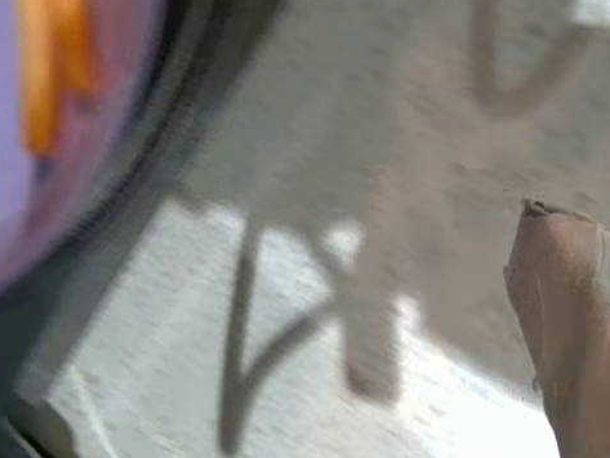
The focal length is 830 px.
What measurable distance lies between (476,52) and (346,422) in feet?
0.375

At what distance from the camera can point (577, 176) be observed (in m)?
0.212

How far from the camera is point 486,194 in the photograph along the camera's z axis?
222 mm

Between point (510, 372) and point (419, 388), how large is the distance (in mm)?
26

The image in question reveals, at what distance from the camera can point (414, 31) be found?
218 mm

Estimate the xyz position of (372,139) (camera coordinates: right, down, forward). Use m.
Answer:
(0.017, -0.024, 0.230)

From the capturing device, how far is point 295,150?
238mm

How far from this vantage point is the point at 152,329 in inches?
10.83

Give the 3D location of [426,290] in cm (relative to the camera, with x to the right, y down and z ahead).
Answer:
(3.2, 1.7, 23.5)

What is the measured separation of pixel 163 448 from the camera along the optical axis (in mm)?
288

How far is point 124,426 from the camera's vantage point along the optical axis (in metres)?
0.293

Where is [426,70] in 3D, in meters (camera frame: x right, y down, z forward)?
(0.030, -0.040, 0.220)

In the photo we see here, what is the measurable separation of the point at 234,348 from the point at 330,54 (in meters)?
0.097

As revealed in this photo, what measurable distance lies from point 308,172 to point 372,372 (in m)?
0.062

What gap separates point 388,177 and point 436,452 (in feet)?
0.268

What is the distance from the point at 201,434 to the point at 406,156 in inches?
4.74

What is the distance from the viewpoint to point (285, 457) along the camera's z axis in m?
0.268

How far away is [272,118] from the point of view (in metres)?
0.238
